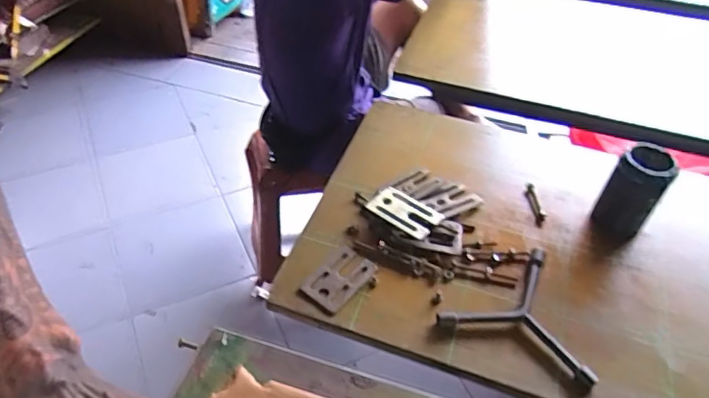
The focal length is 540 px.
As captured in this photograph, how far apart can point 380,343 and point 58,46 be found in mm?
2276

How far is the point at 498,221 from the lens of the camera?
669 millimetres

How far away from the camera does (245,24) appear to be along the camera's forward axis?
257.0 centimetres

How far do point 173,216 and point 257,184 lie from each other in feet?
1.657

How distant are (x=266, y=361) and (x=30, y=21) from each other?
211.4 centimetres

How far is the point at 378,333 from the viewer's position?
21.62 inches

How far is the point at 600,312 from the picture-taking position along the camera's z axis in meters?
0.567

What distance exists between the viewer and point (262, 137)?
1409 millimetres

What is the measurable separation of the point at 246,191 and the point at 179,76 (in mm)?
791

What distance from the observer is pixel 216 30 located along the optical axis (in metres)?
2.547

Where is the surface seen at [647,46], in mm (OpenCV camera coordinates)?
(582, -303, 1102)

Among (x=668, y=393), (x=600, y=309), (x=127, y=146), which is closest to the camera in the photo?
(x=668, y=393)

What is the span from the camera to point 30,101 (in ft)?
6.733

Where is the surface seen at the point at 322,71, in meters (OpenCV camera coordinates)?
(-0.074, -0.295, 1.245)

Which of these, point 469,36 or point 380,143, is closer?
point 380,143

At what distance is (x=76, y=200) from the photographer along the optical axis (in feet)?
6.217

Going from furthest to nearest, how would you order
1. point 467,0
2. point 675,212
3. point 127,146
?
point 127,146 → point 467,0 → point 675,212

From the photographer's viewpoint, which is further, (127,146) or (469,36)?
(127,146)

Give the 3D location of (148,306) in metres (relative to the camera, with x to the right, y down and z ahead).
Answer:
(-0.625, 0.327, 1.608)

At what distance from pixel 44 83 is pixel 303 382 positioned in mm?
2153

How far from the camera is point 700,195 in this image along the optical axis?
2.272 feet

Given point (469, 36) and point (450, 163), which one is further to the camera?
point (469, 36)

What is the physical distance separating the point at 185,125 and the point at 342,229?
165.1cm
